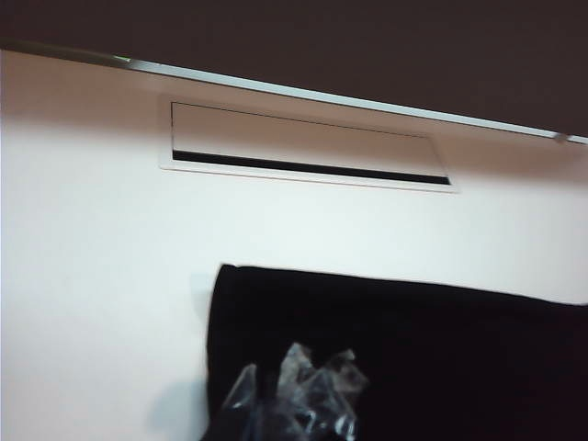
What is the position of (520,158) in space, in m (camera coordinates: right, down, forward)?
(0.353, -0.102, 0.678)

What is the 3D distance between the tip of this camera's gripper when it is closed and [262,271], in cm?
26.4

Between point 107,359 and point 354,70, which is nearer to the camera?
point 107,359

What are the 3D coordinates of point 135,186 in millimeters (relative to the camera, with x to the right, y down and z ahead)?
(-160, -34, 402)

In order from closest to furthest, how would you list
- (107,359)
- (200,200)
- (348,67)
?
(107,359), (200,200), (348,67)

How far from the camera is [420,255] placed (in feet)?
1.561

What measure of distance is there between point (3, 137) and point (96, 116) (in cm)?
8.6

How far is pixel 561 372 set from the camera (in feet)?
1.408

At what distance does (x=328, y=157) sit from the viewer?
0.521 m

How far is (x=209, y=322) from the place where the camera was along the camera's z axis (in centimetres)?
34.2

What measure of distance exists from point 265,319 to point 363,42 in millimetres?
361

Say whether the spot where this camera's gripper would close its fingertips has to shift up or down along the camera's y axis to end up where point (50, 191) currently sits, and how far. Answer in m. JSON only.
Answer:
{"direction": "up", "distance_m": 0.064}

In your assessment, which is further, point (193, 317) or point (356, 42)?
point (356, 42)

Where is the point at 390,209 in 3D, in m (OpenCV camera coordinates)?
(0.107, -0.015, 0.504)

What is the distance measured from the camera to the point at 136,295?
1.121 ft

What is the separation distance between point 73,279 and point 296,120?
0.325 metres

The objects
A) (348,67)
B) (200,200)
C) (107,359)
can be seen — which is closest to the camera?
(107,359)

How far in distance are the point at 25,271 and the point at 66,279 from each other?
0.098 ft

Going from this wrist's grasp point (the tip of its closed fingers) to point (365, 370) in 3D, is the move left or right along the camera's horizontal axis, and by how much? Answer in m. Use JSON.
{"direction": "right", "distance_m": 0.064}

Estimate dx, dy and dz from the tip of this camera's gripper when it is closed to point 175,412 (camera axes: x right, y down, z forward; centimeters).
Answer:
(-8.2, 10.0, 20.8)

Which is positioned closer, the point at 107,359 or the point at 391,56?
the point at 107,359

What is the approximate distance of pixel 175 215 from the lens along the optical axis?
1.303ft

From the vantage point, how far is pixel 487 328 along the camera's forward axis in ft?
1.397

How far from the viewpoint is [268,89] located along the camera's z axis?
21.96 inches

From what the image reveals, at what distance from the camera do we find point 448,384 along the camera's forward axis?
38.0 cm

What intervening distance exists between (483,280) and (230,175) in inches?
12.35

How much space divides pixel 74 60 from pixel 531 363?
586mm
